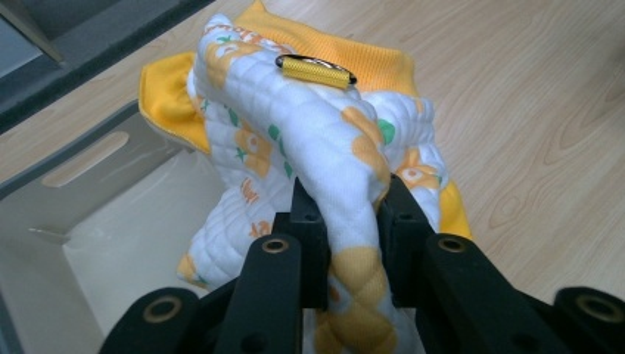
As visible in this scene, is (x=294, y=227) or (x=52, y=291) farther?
(x=52, y=291)

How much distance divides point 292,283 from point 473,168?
0.330 metres

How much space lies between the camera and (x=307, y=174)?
0.085 metres

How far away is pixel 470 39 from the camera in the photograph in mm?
406

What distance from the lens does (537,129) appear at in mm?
353

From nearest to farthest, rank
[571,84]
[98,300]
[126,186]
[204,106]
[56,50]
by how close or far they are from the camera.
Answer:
[204,106] < [98,300] < [126,186] < [571,84] < [56,50]

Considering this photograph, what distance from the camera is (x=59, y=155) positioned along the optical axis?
0.273 metres

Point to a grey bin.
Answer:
[80,221]

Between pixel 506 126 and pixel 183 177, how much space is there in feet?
1.192

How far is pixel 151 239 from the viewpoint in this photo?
328 mm

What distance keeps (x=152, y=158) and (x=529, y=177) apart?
400 mm

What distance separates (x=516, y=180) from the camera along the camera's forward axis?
33.1 centimetres

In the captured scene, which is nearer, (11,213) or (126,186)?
(11,213)

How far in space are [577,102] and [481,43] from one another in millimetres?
128

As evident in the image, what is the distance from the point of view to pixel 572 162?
0.335 m

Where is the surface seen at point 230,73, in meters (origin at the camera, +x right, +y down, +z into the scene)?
(-0.028, -0.035, 0.109)

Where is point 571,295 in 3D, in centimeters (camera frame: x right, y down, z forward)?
(4.9, 2.3, 6.1)

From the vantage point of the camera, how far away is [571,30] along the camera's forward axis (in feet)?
1.319
